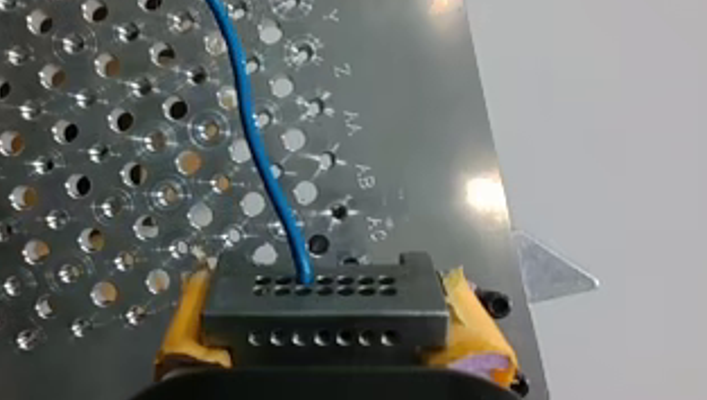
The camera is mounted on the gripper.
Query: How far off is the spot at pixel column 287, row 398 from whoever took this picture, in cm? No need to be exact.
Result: 8 cm.
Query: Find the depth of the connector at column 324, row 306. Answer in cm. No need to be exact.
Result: 11 cm.
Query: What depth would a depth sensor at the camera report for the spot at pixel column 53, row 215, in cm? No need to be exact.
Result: 24 cm.
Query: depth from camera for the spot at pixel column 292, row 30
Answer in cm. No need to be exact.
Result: 25 cm.
